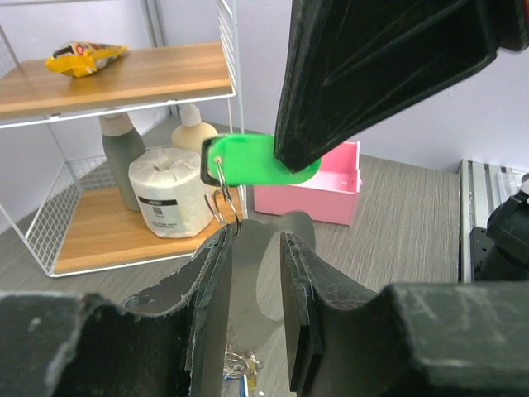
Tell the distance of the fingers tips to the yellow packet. 14.3 in
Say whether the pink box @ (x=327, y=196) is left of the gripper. no
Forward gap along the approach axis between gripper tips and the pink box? 9.6 in
